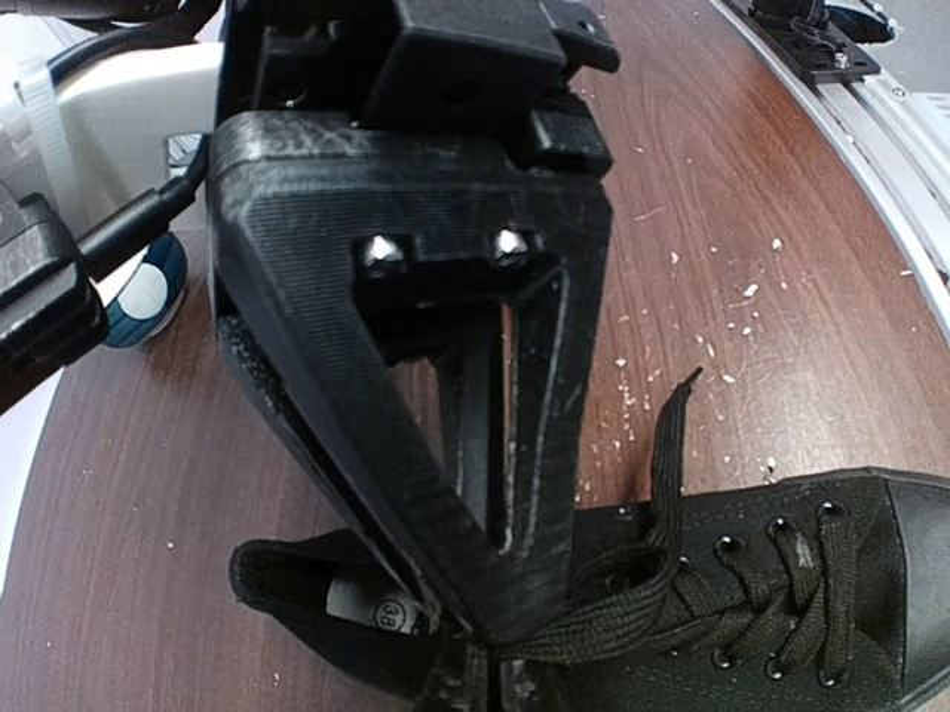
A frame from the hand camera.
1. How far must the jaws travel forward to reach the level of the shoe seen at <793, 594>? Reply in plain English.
11mm forward.
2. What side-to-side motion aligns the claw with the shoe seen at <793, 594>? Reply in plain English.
80mm to the right or so.
